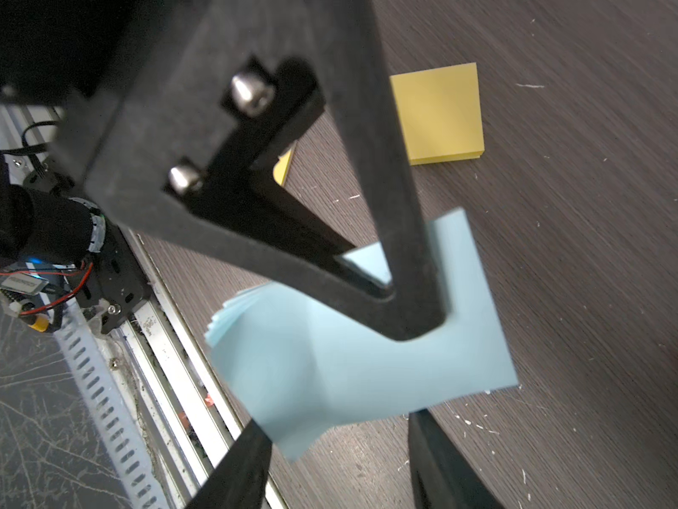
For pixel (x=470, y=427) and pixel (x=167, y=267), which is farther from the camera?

pixel (x=167, y=267)

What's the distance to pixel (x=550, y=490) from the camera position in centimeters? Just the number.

20.6

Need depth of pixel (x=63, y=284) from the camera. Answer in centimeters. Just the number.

29.5

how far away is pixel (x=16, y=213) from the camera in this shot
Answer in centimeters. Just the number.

24.4

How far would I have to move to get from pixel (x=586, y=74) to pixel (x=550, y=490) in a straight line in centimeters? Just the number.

30.8

